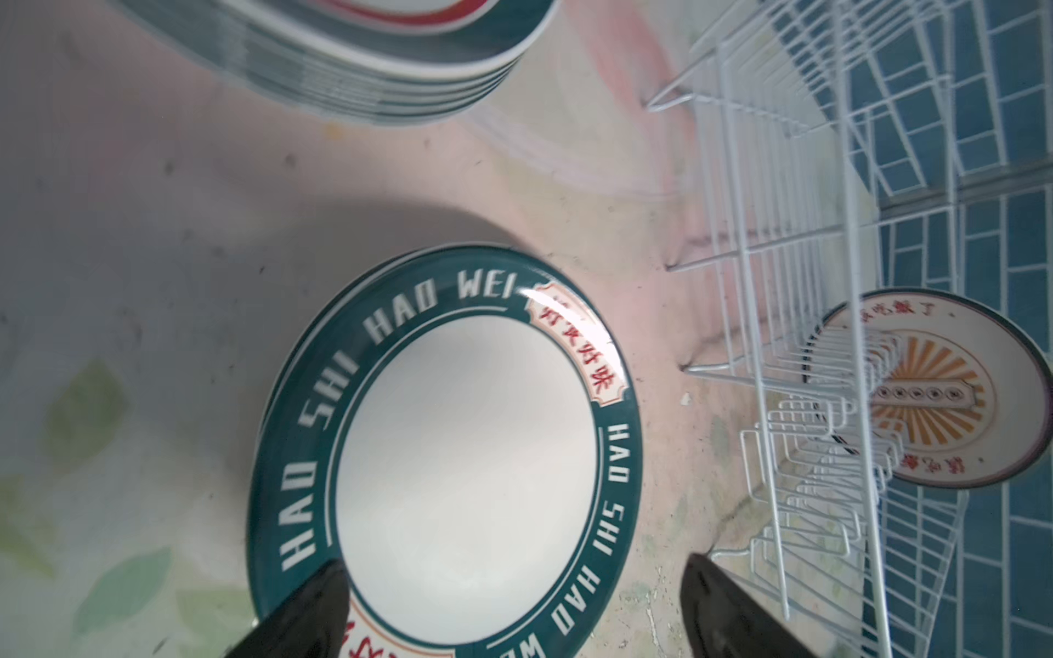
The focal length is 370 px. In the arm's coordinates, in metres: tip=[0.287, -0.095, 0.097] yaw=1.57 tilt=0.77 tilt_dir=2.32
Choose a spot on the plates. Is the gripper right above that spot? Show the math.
Plates: pixel (473, 426)
Spot straight below the gripper: (401, 491)
Gap right in the image ≈ 0.035 m
Gap up in the image ≈ 0.023 m
Image right, in the arm's axes = (cos(yaw), sin(yaw)) = (cos(1.57), sin(1.57)) = (0.001, 1.000)
Image up, in the arm's axes = (-sin(yaw), cos(yaw)) = (-1.000, 0.001)
Move = gap right * image right + gap up * image up = 0.035 * (0.001, 1.000) + 0.023 * (-1.000, 0.001) = (-0.023, 0.035) m
Goal = tip + move = (0.287, -0.095) + (-0.023, 0.035) = (0.264, -0.060) m
Distance to move = sqrt((-0.023)^2 + 0.035^2) = 0.042 m
Lined up (within 0.02 m)? 0.042 >= 0.02, so no
